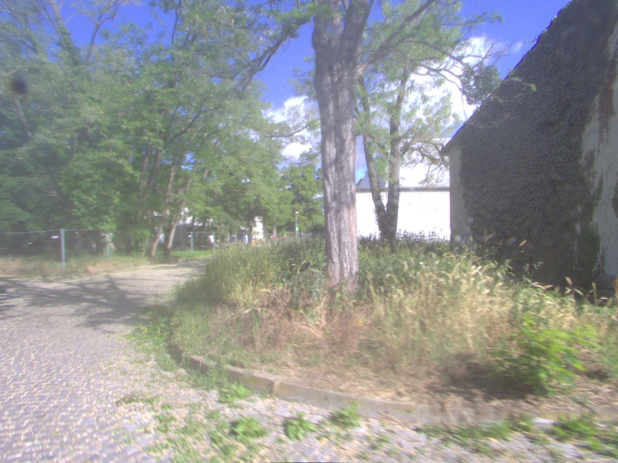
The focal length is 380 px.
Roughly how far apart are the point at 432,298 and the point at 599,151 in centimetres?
486

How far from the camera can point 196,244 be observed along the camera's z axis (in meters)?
36.4

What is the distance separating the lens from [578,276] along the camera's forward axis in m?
7.38

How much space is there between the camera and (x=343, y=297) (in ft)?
16.7

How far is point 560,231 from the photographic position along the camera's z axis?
7.87 m

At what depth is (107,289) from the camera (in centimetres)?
1154

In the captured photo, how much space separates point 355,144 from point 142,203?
19.9 meters

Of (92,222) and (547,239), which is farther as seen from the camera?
(92,222)

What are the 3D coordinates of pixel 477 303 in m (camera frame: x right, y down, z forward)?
(2.01, 0.83, 4.53)

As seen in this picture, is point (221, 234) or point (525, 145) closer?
point (525, 145)

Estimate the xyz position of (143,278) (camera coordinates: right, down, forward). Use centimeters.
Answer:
(-662, 180, 1502)

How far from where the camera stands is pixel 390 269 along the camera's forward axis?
16.5 ft

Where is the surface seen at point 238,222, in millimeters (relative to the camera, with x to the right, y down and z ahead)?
(-6897, -897, 37017)

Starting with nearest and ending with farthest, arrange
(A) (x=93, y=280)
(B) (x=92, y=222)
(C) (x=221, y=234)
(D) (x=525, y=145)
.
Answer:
(D) (x=525, y=145) → (A) (x=93, y=280) → (B) (x=92, y=222) → (C) (x=221, y=234)

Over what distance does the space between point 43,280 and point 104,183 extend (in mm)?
6580

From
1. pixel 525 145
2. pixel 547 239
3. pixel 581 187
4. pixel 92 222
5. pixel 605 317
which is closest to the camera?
pixel 605 317

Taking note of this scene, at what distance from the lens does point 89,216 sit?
1977 centimetres

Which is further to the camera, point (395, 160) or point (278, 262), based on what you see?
point (395, 160)

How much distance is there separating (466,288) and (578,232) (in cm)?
472

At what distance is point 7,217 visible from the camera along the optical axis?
30.5m

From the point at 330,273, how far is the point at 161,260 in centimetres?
2183

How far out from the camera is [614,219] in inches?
253

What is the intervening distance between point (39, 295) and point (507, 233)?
1278 cm
